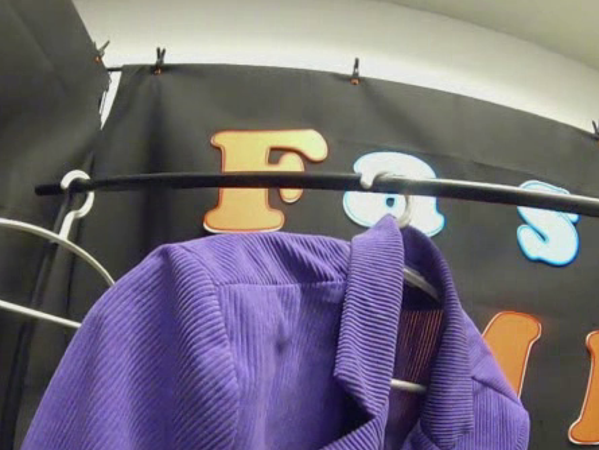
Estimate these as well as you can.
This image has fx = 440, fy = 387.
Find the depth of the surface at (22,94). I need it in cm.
Roughly 70.2 cm.
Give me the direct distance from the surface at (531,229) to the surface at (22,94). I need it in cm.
Roughly 119.1 cm.
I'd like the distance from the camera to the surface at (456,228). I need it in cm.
Roughly 92.8 cm.
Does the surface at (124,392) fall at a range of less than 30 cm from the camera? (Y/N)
Y.
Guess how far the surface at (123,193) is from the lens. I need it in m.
Roughly 0.986 m.
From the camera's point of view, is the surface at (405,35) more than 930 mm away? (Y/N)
Y.
